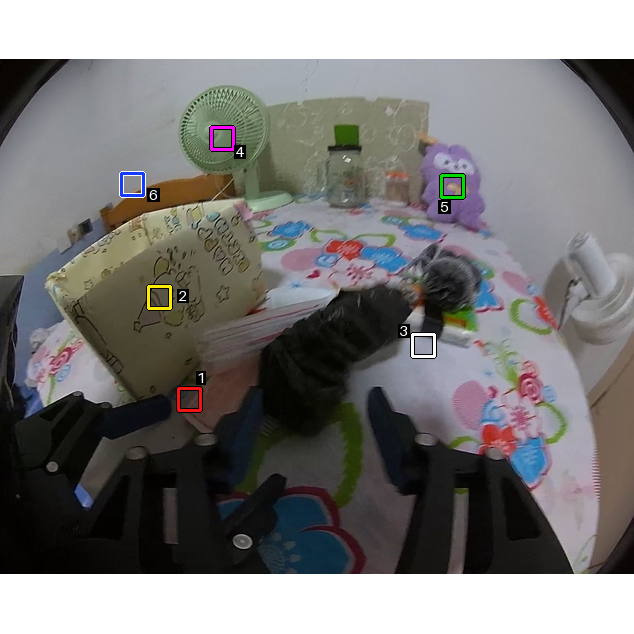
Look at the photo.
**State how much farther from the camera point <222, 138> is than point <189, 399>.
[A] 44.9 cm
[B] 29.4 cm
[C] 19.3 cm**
C

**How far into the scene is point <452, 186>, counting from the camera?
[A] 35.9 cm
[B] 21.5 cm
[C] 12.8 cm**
A

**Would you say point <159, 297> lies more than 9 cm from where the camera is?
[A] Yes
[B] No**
A

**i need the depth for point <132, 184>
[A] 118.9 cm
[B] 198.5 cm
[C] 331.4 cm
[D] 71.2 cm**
D

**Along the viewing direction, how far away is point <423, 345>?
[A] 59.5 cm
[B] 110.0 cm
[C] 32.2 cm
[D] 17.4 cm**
D

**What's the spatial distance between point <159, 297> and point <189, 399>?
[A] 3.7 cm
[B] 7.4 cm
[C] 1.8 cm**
B

